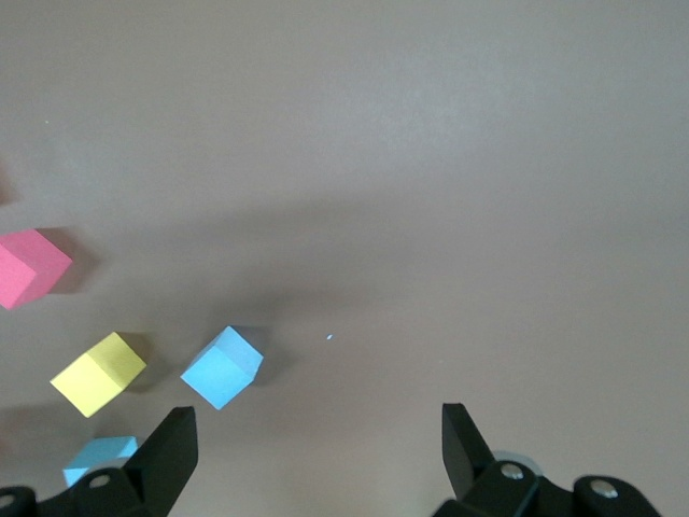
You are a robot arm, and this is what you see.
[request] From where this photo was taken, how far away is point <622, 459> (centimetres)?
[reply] It's about 56 cm away.
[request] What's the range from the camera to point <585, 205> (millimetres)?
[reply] Around 483 mm.
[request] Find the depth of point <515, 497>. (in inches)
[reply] Close to 4 in.
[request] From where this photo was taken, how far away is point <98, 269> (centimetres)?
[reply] Maybe 51 cm.
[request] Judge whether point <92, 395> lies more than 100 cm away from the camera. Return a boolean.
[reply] False
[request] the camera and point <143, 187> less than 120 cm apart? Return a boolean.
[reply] True
